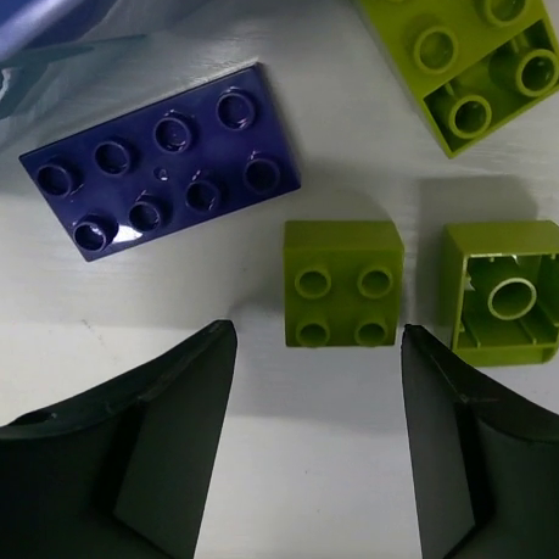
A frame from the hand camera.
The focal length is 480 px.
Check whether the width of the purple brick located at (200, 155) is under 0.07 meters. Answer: yes
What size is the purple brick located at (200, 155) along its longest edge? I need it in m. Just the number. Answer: 0.063
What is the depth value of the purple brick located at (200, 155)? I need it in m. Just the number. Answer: 0.117
